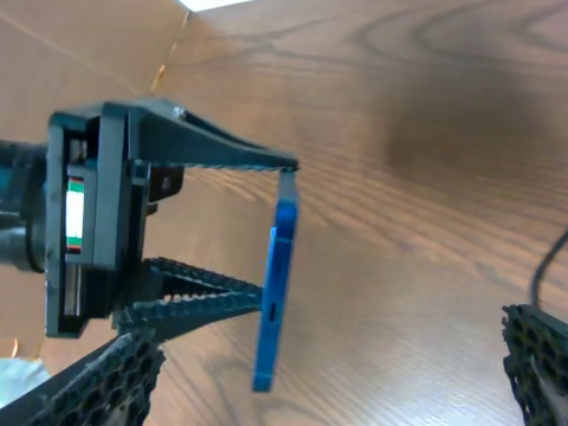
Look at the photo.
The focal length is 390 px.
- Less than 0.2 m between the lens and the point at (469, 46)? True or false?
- false
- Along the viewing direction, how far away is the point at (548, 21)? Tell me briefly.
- It's roughly 0.340 m from the lens.
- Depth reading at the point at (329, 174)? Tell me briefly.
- Close to 0.459 m.
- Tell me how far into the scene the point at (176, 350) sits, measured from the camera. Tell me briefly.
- About 0.542 m from the camera.
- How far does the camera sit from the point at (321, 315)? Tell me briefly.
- The point at (321, 315) sits about 0.408 m away.
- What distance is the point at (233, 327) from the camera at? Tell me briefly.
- Roughly 0.485 m from the viewpoint.
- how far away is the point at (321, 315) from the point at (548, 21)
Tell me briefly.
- ~0.365 m
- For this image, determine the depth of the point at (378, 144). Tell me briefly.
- The point at (378, 144) sits about 0.426 m away.
